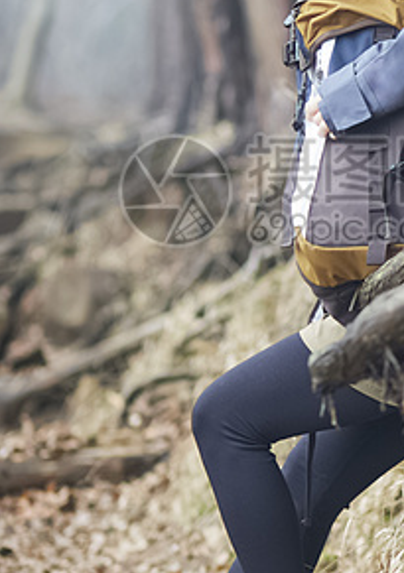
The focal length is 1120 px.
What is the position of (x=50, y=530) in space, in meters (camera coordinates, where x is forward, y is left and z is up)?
(5.73, 0.74, -1.20)

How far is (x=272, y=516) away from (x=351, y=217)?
0.81 meters

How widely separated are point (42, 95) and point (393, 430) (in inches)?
1123

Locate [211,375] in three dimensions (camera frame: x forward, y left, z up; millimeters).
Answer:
(6160, -57, -478)

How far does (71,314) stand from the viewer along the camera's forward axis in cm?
817

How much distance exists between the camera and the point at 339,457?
3019mm

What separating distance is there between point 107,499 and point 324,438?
10.5 ft

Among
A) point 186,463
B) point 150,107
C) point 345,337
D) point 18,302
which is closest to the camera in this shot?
point 345,337

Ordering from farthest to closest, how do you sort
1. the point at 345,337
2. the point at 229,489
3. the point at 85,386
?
the point at 85,386 > the point at 229,489 > the point at 345,337

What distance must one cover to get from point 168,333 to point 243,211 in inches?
38.0

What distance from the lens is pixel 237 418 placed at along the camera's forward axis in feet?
9.25

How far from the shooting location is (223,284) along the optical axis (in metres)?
6.84

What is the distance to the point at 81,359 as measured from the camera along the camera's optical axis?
7280 mm

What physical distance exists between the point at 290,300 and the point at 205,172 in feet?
7.76

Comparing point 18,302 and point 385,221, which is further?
point 18,302

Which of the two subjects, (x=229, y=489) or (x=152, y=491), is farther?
(x=152, y=491)

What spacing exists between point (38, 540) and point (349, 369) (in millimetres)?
3568

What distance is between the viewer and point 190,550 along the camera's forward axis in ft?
17.1

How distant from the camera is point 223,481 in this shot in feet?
9.43

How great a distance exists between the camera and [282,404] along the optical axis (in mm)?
2776

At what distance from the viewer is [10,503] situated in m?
6.03

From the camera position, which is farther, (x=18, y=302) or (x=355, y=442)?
(x=18, y=302)

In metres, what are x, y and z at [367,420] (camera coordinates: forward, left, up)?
(2.84, -0.42, -0.34)
